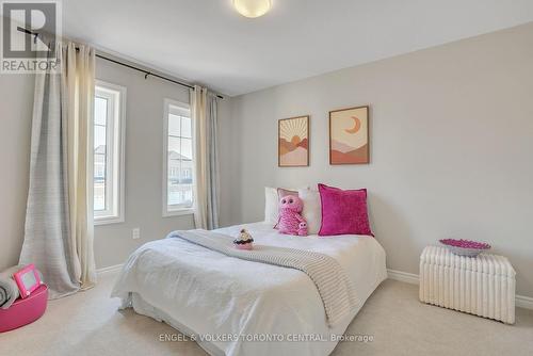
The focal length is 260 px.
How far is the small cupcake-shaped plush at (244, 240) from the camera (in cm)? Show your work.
Edges: (243, 228), (243, 249)
Actual span ≈ 15.9 cm
Span in pixels = 249 - 228 = 21 px
Depth = focal length * actual span / span in pixels = 260 * 15.9 / 21 = 196.9 cm
